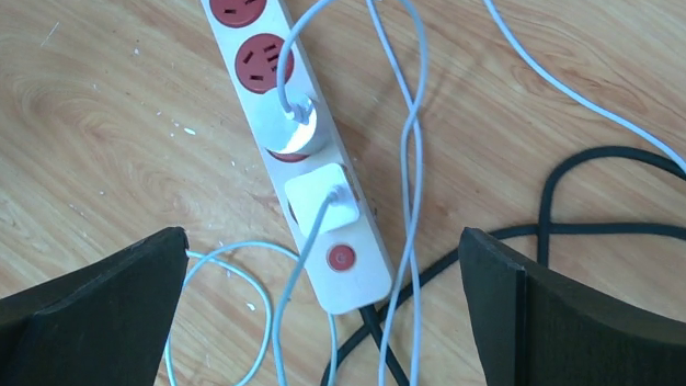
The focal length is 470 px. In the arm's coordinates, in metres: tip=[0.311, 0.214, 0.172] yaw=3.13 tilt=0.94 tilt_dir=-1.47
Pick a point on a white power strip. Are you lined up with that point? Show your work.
White power strip: pixel (349, 268)
Where the gripper would land if lowered vertically: (361, 225)
Offset right in the picture: about -0.008 m
Offset up in the picture: about -0.025 m
Picture right, in the arm's axes = (cos(yaw), sin(yaw)) = (cos(3.13), sin(3.13)) = (-1.000, 0.012)
Picture up, in the arm's axes = (-sin(yaw), cos(yaw)) = (-0.012, -1.000)
Move = offset right * picture right + offset up * picture up = -0.008 * (-1.000, 0.012) + (-0.025) * (-0.012, -1.000) = (0.008, 0.025) m
New position = tip + move = (0.311, 0.214) + (0.008, 0.025) = (0.319, 0.239) m
Distance to move = sqrt(0.008^2 + 0.025^2) = 0.026 m
Lined up (within 0.02 m)? 0.026 >= 0.02, so no
